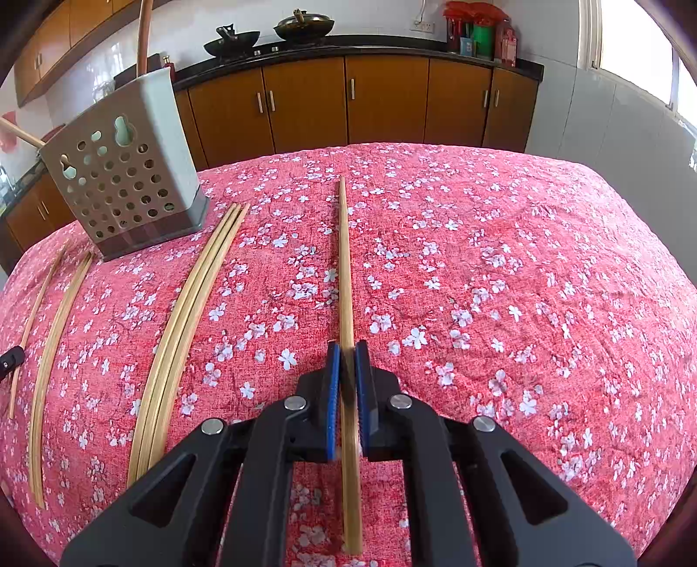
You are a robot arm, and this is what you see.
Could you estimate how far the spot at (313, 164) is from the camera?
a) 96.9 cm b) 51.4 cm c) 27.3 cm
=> c
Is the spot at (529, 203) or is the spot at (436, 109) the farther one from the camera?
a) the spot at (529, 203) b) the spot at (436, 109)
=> b
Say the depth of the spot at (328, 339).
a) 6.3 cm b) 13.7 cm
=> b
